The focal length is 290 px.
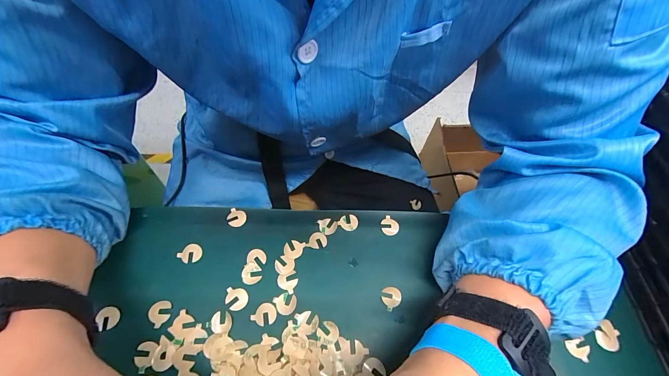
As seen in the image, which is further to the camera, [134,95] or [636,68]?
[134,95]

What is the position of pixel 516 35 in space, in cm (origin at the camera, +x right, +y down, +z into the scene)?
(14.0, -11.8, 22.6)

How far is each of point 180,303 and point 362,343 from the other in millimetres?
153

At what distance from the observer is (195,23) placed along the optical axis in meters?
0.239

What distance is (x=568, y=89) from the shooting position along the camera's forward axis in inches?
8.73

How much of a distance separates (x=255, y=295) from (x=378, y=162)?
0.334 m

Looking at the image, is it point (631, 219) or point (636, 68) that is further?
point (631, 219)

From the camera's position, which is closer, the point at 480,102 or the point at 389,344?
the point at 389,344

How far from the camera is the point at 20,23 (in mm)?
196

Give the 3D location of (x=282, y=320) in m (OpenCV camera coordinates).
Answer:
(-0.042, 0.108, 0.239)

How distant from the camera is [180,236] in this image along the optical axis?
0.272 metres

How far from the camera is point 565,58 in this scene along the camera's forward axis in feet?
0.696

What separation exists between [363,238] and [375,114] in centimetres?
13.9

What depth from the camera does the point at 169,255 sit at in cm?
26.1

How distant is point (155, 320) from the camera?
233mm

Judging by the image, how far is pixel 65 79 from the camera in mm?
234

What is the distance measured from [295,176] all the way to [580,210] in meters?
0.376

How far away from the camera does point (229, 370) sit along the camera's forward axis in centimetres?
21.7

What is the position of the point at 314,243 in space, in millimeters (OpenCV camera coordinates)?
(-19, 52, 274)

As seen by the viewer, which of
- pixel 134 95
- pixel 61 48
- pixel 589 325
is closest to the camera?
pixel 589 325

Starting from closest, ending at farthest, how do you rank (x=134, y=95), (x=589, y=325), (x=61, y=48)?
1. (x=589, y=325)
2. (x=61, y=48)
3. (x=134, y=95)

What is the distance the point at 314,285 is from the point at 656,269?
0.958 feet

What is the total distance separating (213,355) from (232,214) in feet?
0.391
